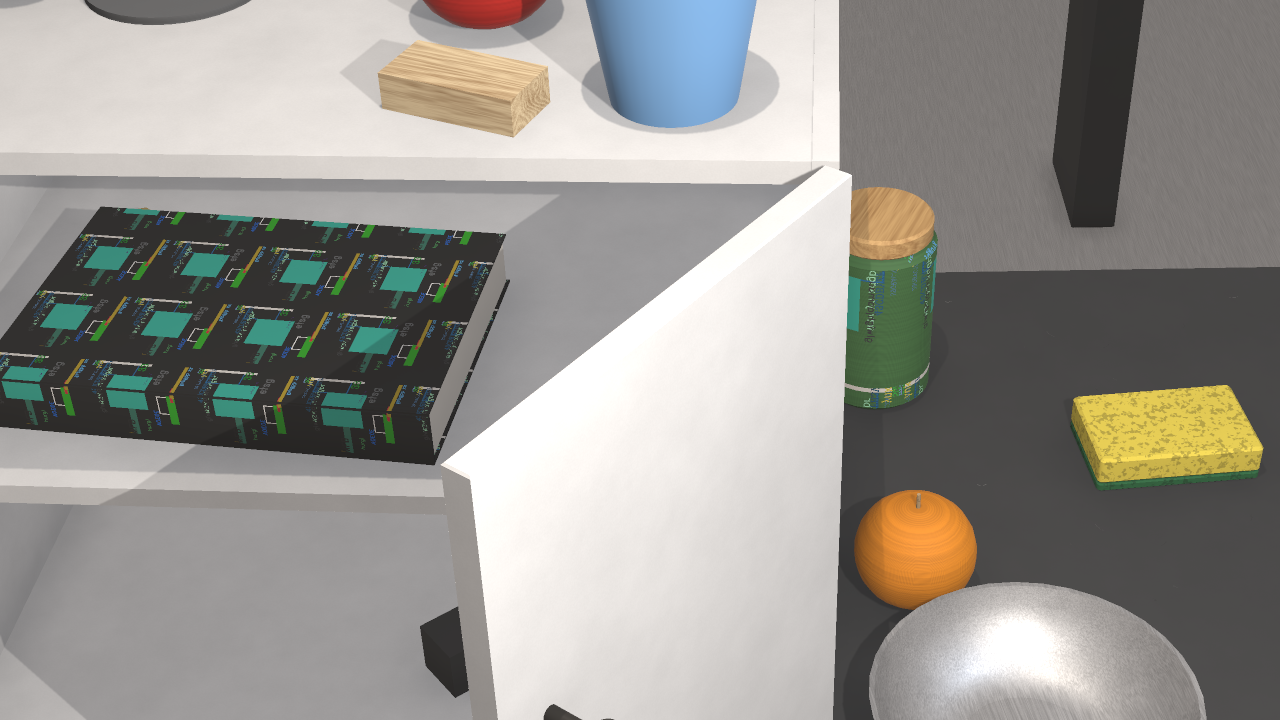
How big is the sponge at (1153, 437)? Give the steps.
Physical size: about 11.3 cm
Endpoints: (1078, 444), (1253, 430)
Size in the image = sqrt((1253 - 1078)^2 + (444 - 430)^2) = 176 px
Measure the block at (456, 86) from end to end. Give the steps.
Physical size: about 7.7 cm
Endpoints: (379, 71), (546, 105)
Size in the image = sqrt((546 - 379)^2 + (105 - 71)^2) = 170 px
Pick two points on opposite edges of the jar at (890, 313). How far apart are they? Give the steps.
Physical size: about 15.2 cm
Endpoints: (887, 408), (895, 189)
Size in the image = sqrt((895 - 887)^2 + (408 - 189)^2) = 219 px
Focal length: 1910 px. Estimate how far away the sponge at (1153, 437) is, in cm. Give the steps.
Depth = focal length * physical size / size in the image = 1910 * 11.3 / 176 = 122.6 cm
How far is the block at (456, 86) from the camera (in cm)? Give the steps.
Depth = focal length * physical size / size in the image = 1910 * 7.7 / 170 = 86.5 cm
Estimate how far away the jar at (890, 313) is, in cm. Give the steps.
Depth = focal length * physical size / size in the image = 1910 * 15.2 / 219 = 132.6 cm
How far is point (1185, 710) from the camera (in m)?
1.054
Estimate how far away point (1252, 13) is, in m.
3.488
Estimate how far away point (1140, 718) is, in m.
1.077
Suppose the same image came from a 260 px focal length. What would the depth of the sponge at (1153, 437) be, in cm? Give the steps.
Depth = focal length * physical size / size in the image = 260 * 11.3 / 176 = 16.7 cm
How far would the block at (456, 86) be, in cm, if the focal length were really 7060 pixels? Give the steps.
Depth = focal length * physical size / size in the image = 7060 * 7.7 / 170 = 319.8 cm
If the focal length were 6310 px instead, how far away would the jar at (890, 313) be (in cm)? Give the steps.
Depth = focal length * physical size / size in the image = 6310 * 15.2 / 219 = 438.0 cm
